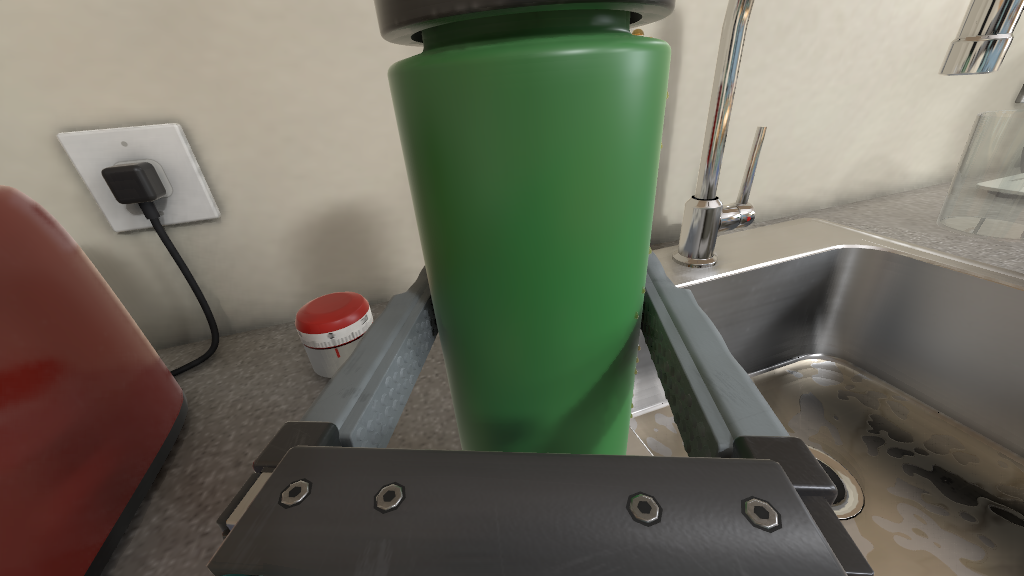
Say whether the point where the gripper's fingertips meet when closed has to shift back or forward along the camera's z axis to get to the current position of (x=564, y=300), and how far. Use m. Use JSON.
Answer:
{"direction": "back", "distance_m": 0.069}

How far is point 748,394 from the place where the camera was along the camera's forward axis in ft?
0.27

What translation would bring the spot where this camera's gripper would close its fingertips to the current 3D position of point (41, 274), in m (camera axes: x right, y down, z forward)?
(-0.270, 0.002, 0.038)

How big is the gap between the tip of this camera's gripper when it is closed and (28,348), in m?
0.26

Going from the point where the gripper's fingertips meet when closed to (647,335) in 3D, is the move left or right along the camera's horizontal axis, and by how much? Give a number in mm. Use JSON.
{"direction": "right", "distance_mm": 33}

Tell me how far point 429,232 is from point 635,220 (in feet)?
0.18

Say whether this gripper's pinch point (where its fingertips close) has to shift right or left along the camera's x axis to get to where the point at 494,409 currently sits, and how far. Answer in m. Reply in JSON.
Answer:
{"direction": "left", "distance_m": 0.018}

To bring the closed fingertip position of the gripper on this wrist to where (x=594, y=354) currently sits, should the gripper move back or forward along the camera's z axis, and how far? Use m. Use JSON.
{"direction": "back", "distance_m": 0.057}

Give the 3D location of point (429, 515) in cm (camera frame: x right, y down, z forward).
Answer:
(-1.2, 3.2, 5.3)

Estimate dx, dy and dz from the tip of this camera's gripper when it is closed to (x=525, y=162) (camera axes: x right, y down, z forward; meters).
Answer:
(-0.009, -0.018, -0.086)

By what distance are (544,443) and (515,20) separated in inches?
4.62

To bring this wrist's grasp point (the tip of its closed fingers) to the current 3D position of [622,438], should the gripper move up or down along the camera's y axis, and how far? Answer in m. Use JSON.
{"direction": "down", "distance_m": 0.067}

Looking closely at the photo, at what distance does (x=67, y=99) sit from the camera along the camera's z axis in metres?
0.30

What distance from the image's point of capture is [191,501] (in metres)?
0.24

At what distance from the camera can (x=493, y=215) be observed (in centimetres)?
8.8

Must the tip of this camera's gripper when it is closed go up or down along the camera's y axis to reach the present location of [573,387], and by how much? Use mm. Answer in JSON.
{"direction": "down", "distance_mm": 39}

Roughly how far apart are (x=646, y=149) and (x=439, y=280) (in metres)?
0.07

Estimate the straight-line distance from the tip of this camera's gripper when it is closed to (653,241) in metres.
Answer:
0.43

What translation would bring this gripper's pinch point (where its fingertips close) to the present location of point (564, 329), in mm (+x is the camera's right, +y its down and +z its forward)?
(2, 20, -65)

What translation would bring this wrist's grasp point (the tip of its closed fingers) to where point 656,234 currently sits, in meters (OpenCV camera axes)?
(0.199, -0.069, 0.378)
